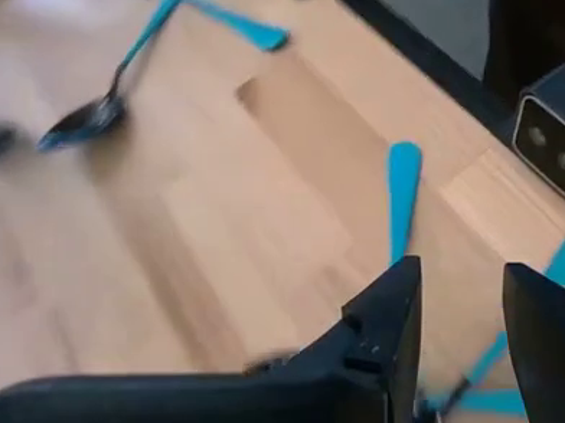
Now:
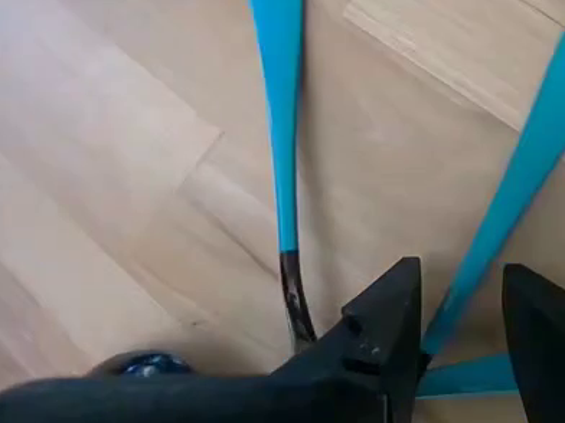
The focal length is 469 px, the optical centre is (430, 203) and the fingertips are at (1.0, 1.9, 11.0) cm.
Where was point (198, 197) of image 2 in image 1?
[334, 276]
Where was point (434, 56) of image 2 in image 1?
[482, 225]
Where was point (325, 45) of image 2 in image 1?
[425, 205]
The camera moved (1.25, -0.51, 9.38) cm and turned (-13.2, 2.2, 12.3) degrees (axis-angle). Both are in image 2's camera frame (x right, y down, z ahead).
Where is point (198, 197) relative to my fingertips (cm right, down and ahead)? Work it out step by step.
Same point in image 1: (334, 276)
Lens distortion: small
Without the rotation = (334, 276) rotated by (13.2, -2.2, -12.3) degrees = (323, 189)
Disparity in x = 323 − 198 = 125 px
Pixels from centre = 323 − 430 = -107 px
Depth = (focal length × move right − pixels from centre × move ahead) / disparity = (469 × 1.25 − (-107) × 9.38) / 125 = (586.25 − (-1003.66)) / 125 = 1589.91 / 125 = 12.7 cm
Right of the camera = (x − centre x) × depth / focal length = (198 − 430) × 12.7 / 469 = -6.3 cm
Down from the camera = (y − centre y) × depth / focal length = (197 − 203) × 12.7 / 469 = -0.2 cm
From the fingertips = (right, down, depth) − fingertips = (-6.3, -0.2, 12.7) − (1.0, 1.9, 11.0) = (-7.3, -2.1, 1.7) cm
Between the fingers? no
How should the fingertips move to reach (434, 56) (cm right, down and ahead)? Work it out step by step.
Same point in image 1: (482, 225)
Lens distortion: small
Without the rotation = (482, 225) rotated by (13.2, -2.2, -12.3) degrees = (457, 107)
Disparity in y = 107 − 56 = 51 px
Pixels from centre = 107 − 203 = -96 px
Depth = (focal length × move down − pixels from centre × move ahead) / disparity = (469 × (-0.51) − (-96) × 9.38) / 51 = (-239.19 − (-900.48)) / 51 = 661.29 / 51 = 13.0 cm
Right of the camera = (x − centre x) × depth / focal length = (434 − 430) × 13.0 / 469 = 0.1 cm
Down from the camera = (y − centre y) × depth / focal length = (56 − 203) × 13.0 / 469 = -4.1 cm
From the fingertips = (right, down, depth) − fingertips = (0.1, -4.1, 13.0) − (1.0, 1.9, 11.0) = (-0.9, -6.0, 2.0) cm
Between the fingers? no
